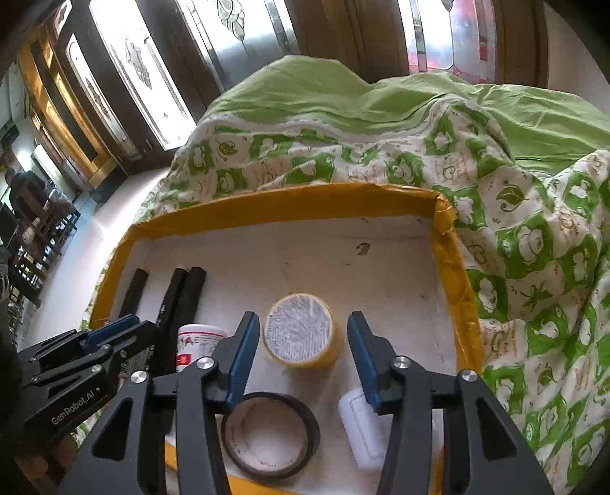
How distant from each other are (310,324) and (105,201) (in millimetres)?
2860

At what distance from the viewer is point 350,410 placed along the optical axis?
9.7cm

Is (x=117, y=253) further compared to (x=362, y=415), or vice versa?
(x=117, y=253)

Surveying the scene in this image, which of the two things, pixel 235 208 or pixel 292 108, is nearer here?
pixel 235 208

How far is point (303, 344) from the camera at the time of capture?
0.115 metres

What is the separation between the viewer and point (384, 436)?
7.8 centimetres

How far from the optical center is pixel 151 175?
5.509 feet

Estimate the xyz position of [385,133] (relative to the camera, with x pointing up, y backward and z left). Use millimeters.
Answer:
(140, -230, -93)

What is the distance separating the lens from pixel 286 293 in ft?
0.547

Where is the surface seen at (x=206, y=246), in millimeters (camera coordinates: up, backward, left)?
(8, -200, 88)

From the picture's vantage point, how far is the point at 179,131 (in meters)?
1.309

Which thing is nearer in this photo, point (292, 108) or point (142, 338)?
point (142, 338)

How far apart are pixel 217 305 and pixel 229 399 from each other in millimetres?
126

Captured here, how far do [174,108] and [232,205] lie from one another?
1.558 meters

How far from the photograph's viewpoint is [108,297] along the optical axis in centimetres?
17.7

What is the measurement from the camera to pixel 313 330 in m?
0.117

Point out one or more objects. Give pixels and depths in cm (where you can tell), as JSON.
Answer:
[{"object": "black tape roll", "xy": [271, 434], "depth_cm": 11.4}, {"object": "white block", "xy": [362, 427], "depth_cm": 8.6}, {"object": "quilt", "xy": [534, 236]}, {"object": "yellow round tin", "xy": [299, 329], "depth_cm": 11.9}, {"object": "red label", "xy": [198, 343], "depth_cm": 12.9}]

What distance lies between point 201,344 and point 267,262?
8.1 cm
